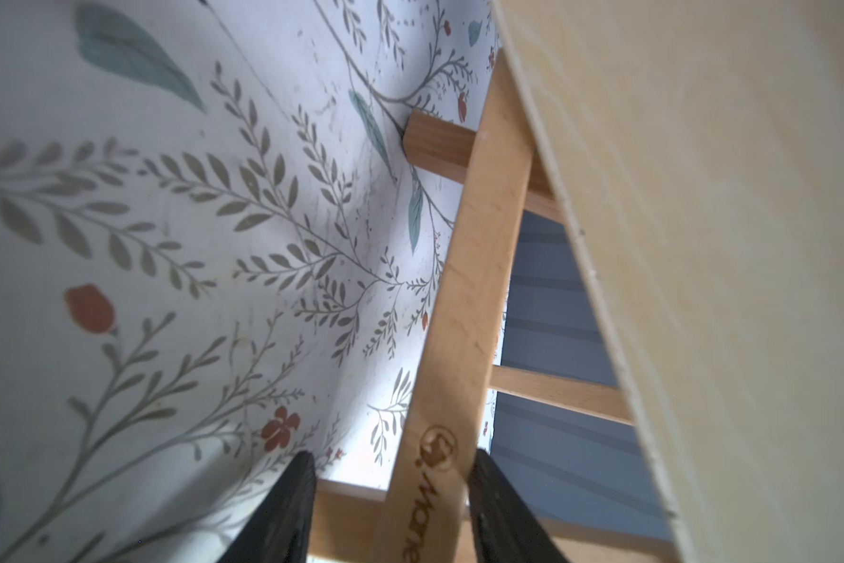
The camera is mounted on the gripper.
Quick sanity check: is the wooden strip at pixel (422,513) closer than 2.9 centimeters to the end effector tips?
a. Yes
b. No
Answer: a
